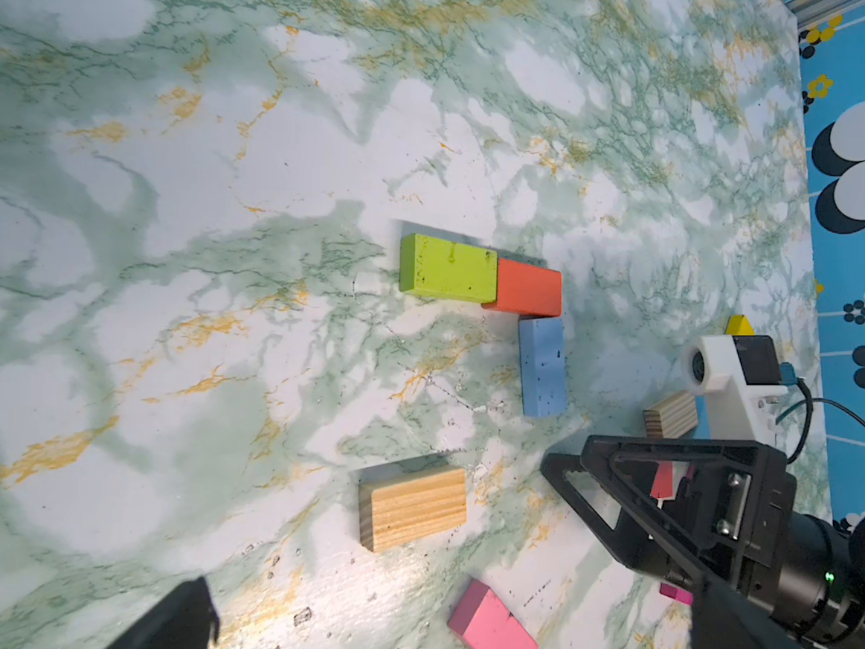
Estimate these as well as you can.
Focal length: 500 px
<question>Need to know the nearer one: the orange block at pixel 529,288 or the plain striped wooden block at pixel 415,505.
Options: the orange block | the plain striped wooden block</question>
<answer>the plain striped wooden block</answer>
<question>I need the width of the lime-green block at pixel 445,269.
Options: 3.1 centimeters | 13.4 centimeters | 6.4 centimeters</question>
<answer>3.1 centimeters</answer>
<question>Any idea how wide the plain striped wooden block at pixel 415,505 is?
Options: 6.2 centimeters | 3.3 centimeters</question>
<answer>3.3 centimeters</answer>
<question>Estimate the distance from the camera to the lime-green block at pixel 445,269.
Options: 28.3 centimeters | 15.0 centimeters</question>
<answer>28.3 centimeters</answer>
